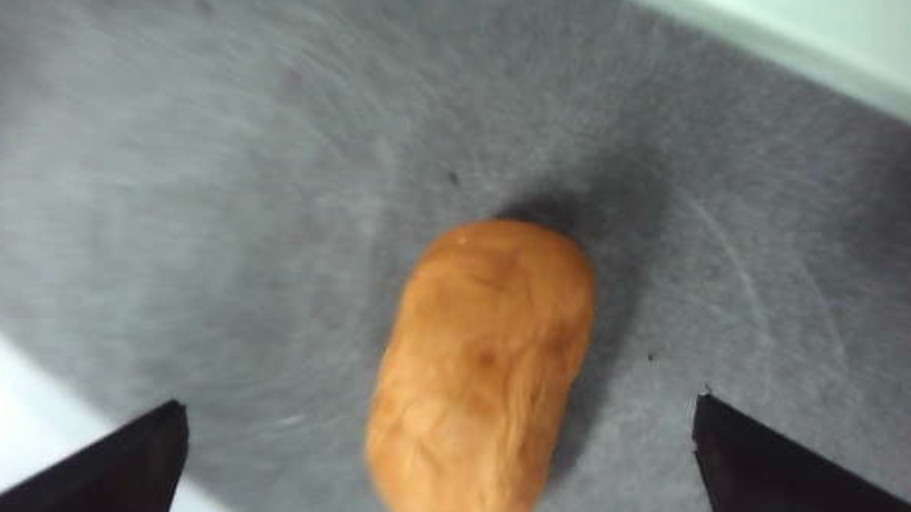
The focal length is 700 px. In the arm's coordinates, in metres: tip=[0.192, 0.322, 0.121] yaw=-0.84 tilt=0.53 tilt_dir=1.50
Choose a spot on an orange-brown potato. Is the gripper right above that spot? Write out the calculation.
Orange-brown potato: at (484, 379)
Spot straight below the gripper: (512, 380)
Gap right in the image ≈ -0.007 m
Gap up in the image ≈ 0.000 m
Image right, in the arm's axes = (cos(yaw), sin(yaw)) = (cos(-0.84), sin(-0.84)) = (0.667, -0.745)
Image up, in the arm's axes = (-sin(yaw), cos(yaw)) = (0.745, 0.667)
Move = gap right * image right + gap up * image up = -0.007 * (0.667, -0.745) + 0.000 * (0.745, 0.667) = (-0.005, 0.005) m
Target = tip + move = (0.192, 0.322) + (-0.005, 0.005) = (0.187, 0.327) m
Distance to move = sqrt((-0.005)^2 + 0.005^2) = 0.007 m
Lined up (within 0.02 m)? 0.007 < 0.02, so yes
